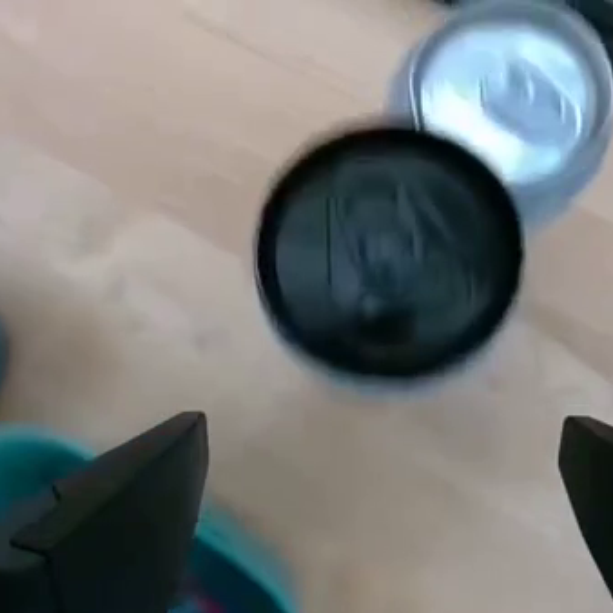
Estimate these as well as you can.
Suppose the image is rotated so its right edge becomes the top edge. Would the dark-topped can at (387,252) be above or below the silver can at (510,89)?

below

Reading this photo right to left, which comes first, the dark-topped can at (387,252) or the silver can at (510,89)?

the silver can

